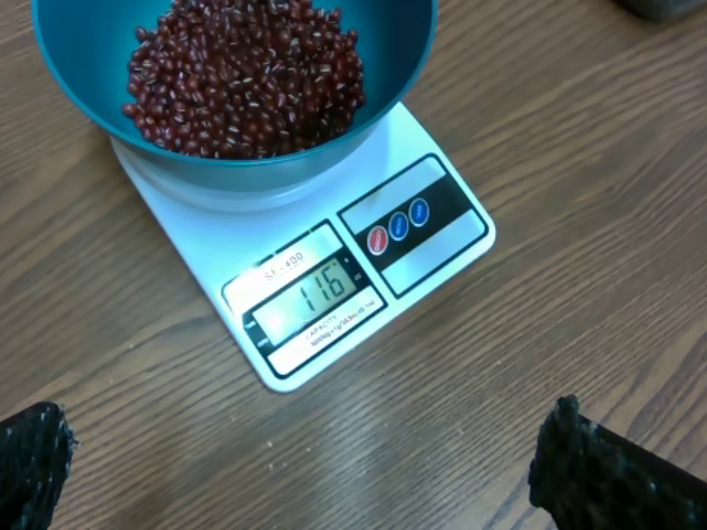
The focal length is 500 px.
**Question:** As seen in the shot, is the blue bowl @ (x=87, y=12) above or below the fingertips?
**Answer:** above

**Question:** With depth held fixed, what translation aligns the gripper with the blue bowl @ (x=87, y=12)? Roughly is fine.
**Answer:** left by 4 inches; up by 3 inches

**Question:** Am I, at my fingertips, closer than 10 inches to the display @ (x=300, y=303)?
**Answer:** yes

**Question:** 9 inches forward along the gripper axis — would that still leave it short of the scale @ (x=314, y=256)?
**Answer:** no

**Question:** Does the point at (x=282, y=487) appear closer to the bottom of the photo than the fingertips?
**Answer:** yes

